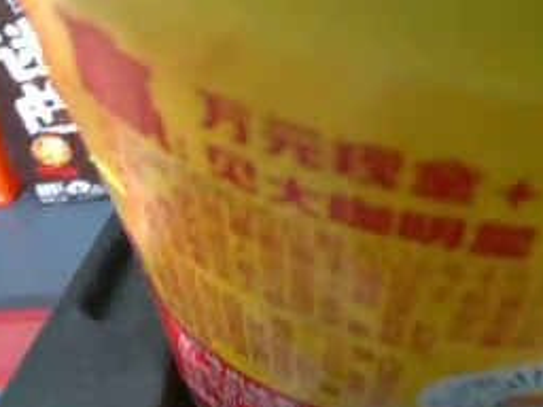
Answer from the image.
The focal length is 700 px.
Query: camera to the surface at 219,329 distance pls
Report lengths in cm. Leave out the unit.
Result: 6.3
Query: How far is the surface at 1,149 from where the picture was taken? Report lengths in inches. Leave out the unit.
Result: 15.5
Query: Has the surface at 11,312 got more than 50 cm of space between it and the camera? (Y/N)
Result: N
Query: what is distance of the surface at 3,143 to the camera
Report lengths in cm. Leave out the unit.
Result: 38.6
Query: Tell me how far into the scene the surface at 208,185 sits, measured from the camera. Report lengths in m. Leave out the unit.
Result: 0.047
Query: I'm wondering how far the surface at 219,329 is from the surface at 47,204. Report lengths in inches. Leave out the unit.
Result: 14.3
